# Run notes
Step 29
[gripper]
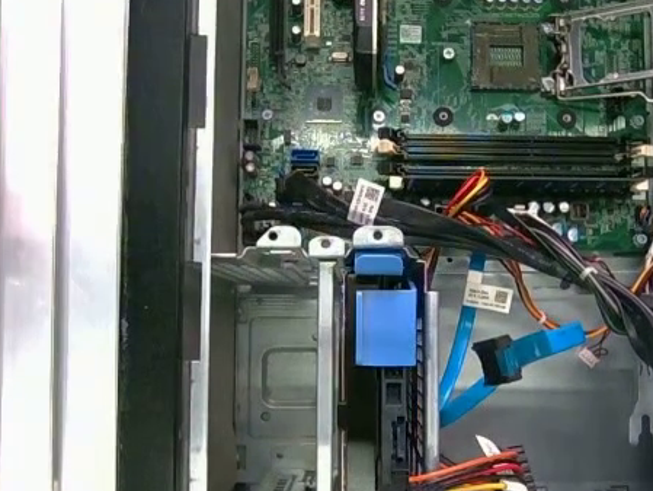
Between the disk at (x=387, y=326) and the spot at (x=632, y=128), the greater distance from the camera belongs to the spot at (x=632, y=128).
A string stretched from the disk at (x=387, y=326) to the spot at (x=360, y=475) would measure 5.3 cm.
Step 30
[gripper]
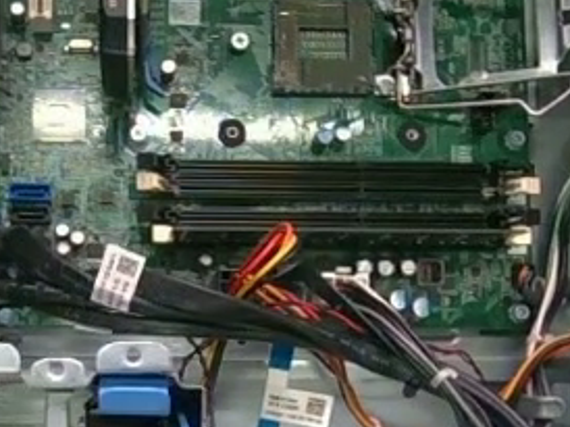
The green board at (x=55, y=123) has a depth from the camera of 33.5 cm.
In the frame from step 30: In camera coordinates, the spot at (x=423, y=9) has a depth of 36.8 cm.
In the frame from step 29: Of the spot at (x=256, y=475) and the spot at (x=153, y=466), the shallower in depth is the spot at (x=153, y=466).
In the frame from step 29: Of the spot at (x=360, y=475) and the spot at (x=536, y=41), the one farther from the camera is the spot at (x=536, y=41).
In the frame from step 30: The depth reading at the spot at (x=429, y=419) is 35.7 cm.
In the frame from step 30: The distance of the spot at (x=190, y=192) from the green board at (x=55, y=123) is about 6.3 cm.
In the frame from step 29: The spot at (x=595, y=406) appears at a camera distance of 33.6 cm.
